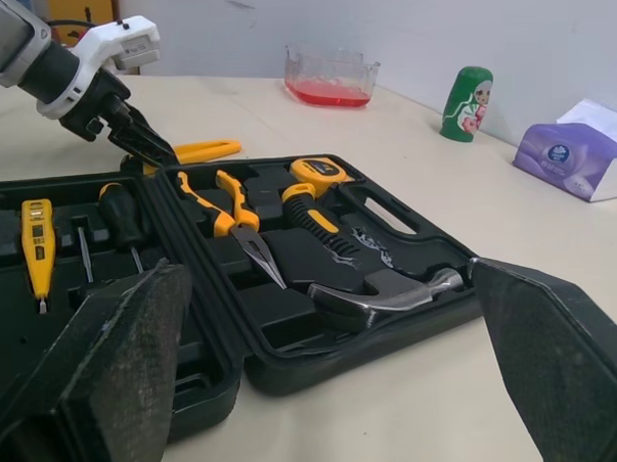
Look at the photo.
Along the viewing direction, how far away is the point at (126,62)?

I'd estimate 34.6 centimeters.

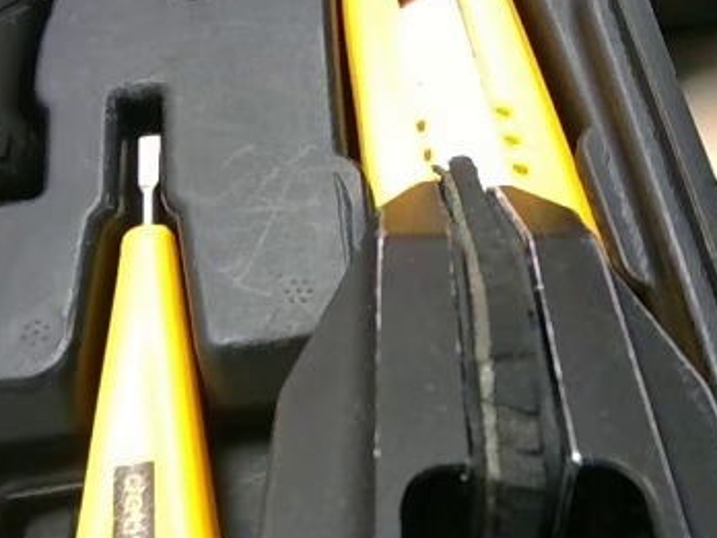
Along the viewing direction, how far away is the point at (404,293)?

I'd estimate 6.9 centimeters.

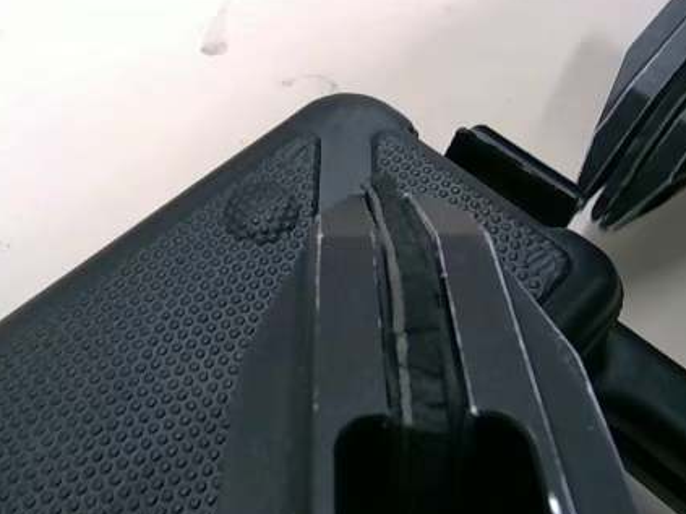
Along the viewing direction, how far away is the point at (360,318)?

I'd estimate 6.3 centimeters.

